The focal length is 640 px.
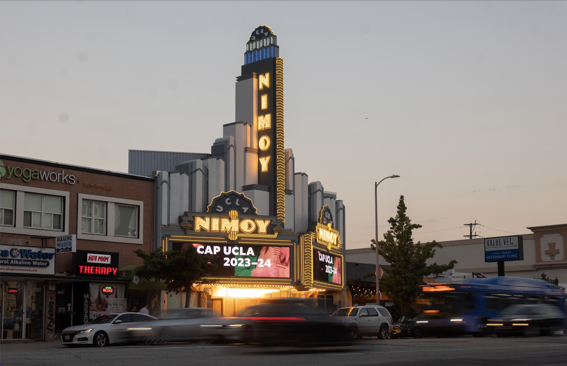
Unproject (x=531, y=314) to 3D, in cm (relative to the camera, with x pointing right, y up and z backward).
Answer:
(1194, -633, -3098)

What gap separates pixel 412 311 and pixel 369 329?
17.3 metres

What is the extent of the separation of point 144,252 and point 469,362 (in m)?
23.5

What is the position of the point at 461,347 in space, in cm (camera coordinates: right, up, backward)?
(524, -486, -1898)

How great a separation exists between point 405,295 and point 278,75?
18.1 metres

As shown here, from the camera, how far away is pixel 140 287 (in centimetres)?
3597

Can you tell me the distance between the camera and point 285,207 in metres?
45.4

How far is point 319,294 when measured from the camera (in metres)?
49.1

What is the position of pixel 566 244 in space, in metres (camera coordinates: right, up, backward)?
(30.35, -6.59, -69.06)

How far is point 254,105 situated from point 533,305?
901 inches

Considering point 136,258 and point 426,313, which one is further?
point 136,258

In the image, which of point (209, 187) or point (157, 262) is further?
point (209, 187)

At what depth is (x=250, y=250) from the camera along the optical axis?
138 ft

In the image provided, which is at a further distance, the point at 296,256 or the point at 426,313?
the point at 296,256

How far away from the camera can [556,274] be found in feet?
228

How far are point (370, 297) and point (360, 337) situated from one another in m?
25.0

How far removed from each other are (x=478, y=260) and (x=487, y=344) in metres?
60.8

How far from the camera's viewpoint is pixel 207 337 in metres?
23.3

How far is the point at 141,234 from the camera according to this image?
38.2 m

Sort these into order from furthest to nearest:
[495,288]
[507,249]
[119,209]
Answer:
[507,249]
[119,209]
[495,288]

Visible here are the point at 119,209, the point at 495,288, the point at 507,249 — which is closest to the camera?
the point at 495,288

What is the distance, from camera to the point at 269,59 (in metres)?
45.8

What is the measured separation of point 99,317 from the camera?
25656 millimetres
